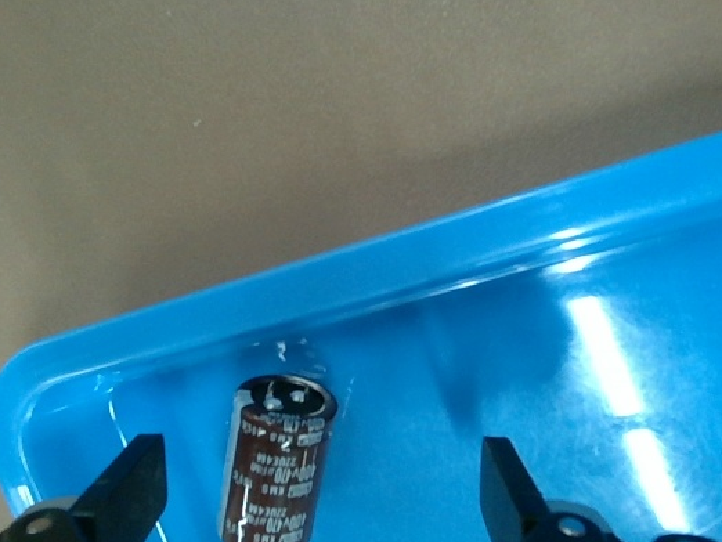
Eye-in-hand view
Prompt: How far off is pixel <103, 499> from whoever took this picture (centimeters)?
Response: Somewhere near 11.7 cm.

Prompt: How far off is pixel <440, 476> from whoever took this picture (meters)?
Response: Approximately 0.167 m.

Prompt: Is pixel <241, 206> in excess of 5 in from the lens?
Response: yes

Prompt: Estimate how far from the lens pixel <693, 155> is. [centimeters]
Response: Somewhere near 10.9 cm.

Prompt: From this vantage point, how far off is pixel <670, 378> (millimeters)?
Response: 149 mm from the camera.

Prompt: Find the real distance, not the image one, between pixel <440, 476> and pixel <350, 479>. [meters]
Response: roughly 0.029 m

